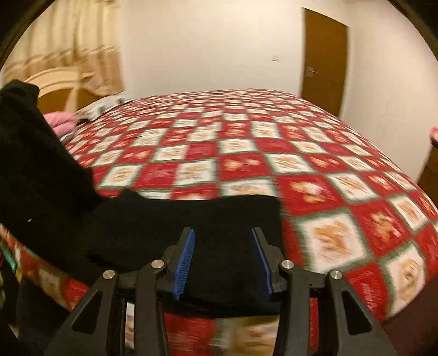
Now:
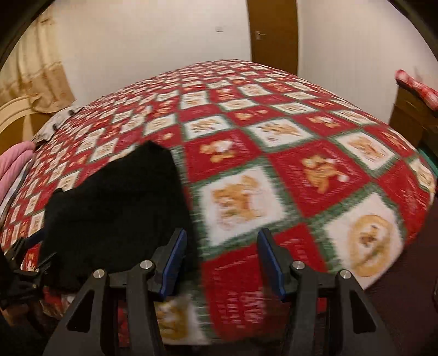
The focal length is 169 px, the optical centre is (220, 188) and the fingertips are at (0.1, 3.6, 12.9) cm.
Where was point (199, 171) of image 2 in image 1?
[297, 207]
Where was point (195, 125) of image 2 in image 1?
[278, 159]
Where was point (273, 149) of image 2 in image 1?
[352, 202]
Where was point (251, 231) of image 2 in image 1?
[345, 264]
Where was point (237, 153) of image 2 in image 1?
[326, 198]
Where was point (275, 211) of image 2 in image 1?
[359, 251]
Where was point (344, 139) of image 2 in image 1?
[395, 201]
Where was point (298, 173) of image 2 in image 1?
[370, 224]
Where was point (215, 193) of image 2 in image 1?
[315, 230]
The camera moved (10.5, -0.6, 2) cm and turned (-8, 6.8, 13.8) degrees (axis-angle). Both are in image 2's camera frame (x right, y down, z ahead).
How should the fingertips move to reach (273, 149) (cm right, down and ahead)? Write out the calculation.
In image 1: (352, 202)
Lens distortion: too large to triangulate
Estimated depth ≈ 19.7 cm
Right of the camera ≈ 6.5 cm
Down from the camera ≈ -4.8 cm
From the fingertips = (right, down, depth) − fingertips = (6.5, -4.8, 19.7) − (0.1, 3.6, 12.9) = (6.4, -8.4, 6.8) cm
Between the fingers? no
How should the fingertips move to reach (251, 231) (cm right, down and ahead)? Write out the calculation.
In image 1: (345, 264)
Lens distortion: too large to triangulate
Estimated depth ≈ 13.6 cm
Right of the camera ≈ 2.6 cm
Down from the camera ≈ 3.6 cm
From the fingertips = (right, down, depth) − fingertips = (2.6, 3.6, 13.6) − (0.1, 3.6, 12.9) = (2.5, 0.0, 0.7) cm
Between the fingers? maybe
